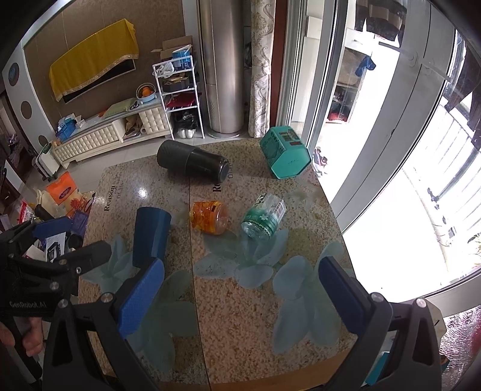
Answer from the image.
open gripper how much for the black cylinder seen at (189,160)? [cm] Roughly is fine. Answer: around 7 cm
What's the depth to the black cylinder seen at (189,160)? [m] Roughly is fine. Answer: around 0.40 m
